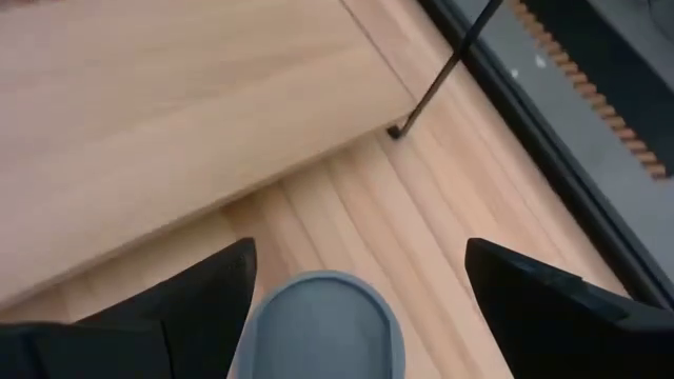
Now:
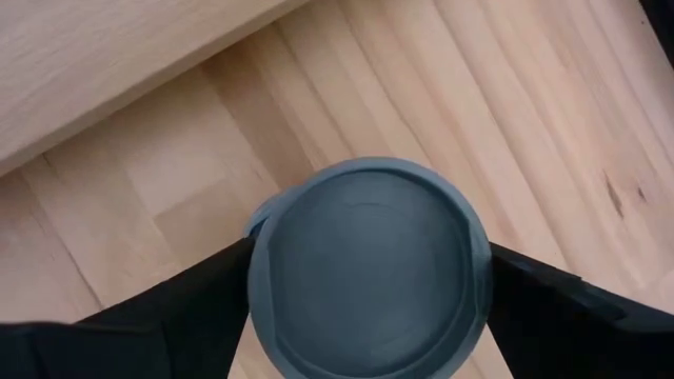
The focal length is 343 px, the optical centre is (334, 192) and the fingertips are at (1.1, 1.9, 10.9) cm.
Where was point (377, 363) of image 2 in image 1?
out of view
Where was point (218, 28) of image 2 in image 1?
[241, 188]
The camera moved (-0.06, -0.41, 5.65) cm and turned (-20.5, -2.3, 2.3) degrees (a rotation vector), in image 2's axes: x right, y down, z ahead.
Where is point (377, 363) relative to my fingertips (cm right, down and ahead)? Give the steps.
Match in image 1: out of view, so can't triangulate
Depth ~ 9.8 cm
Right of the camera = (x - centre x) * depth / focal length = (377 - 334) * 9.8 / 343 = 1.2 cm
Down from the camera = (y - centre y) * depth / focal length = (363 - 192) * 9.8 / 343 = 4.9 cm
Offset = (right, down, depth) - fingertips = (1.2, 4.9, 9.8) - (1.1, 1.9, 10.9) = (0.1, 3.0, -1.1) cm
Between the fingers? no
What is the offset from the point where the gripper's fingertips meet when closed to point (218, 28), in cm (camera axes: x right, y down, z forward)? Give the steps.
Match in image 1: (241, 188)
Lens distortion: small
Corrected for the turn = (241, 188) rotated by (20.5, 2.3, -2.3) degrees = (247, 64)
Parallax in y = 64 - 28 = 36 px
Pixels from centre = 64 - 192 = -128 px
Depth = (focal length * move down - pixels from centre * move ahead) / parallax = (343 * (-0.41) - (-128) * 5.65) / 36 = (-140.63 - (-723.2)) / 36 = 582.57 / 36 = 16.2 cm
Right of the camera = (x - centre x) * depth / focal length = (218 - 334) * 16.2 / 343 = -5.5 cm
Down from the camera = (y - centre y) * depth / focal length = (28 - 192) * 16.2 / 343 = -7.7 cm
Offset = (right, down, depth) - fingertips = (-5.5, -7.7, 16.2) - (1.1, 1.9, 10.9) = (-6.6, -9.6, 5.3) cm
Between the fingers? no
